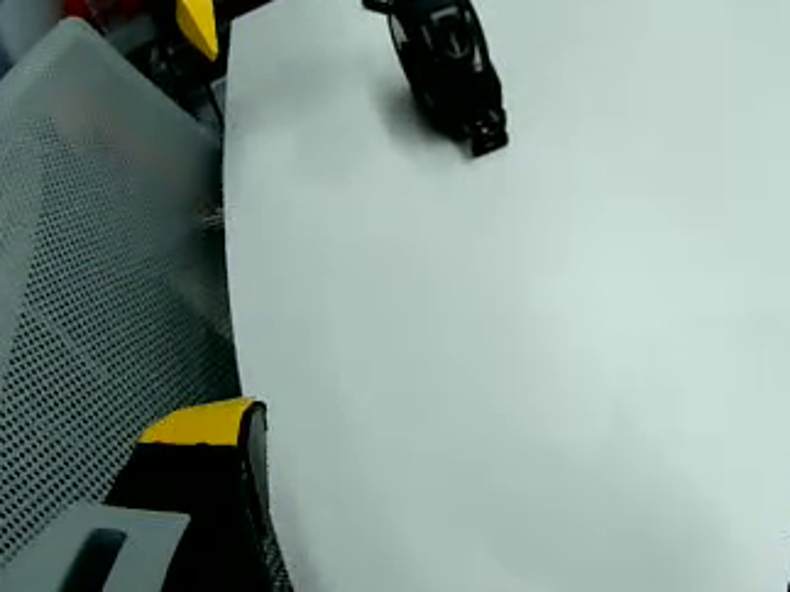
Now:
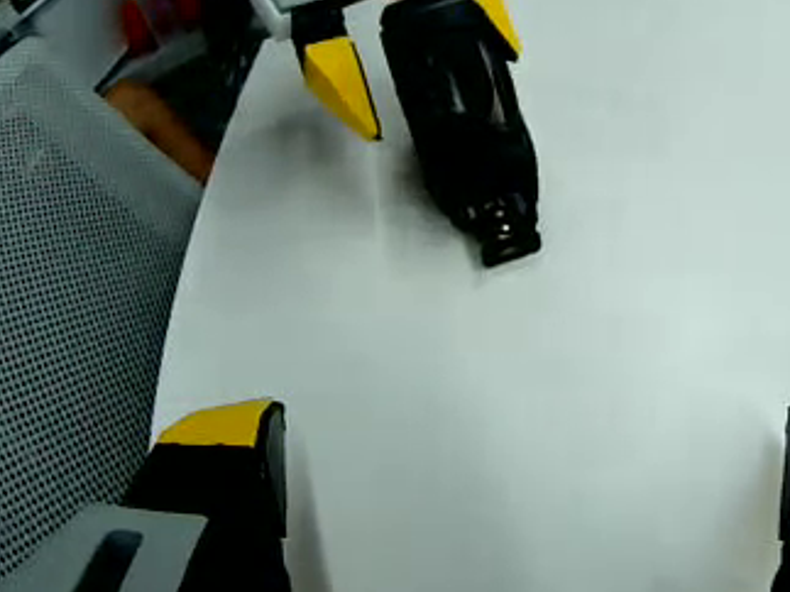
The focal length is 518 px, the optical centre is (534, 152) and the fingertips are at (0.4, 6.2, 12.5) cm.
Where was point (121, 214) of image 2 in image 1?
[164, 172]
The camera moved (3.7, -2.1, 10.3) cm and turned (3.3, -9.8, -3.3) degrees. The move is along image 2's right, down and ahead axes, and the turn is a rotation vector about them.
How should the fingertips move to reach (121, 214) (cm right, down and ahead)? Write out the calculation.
Same point in image 1: (164, 172)
Lens distortion: too large to triangulate
Estimated depth ≈ 22.8 cm
Right of the camera ≈ -23.9 cm
Down from the camera ≈ 3.5 cm
From the fingertips = (right, down, depth) − fingertips = (-23.9, 3.5, 22.8) − (0.4, 6.2, 12.5) = (-24.3, -2.7, 10.3) cm
If I closed now, would that point be between the fingertips? no
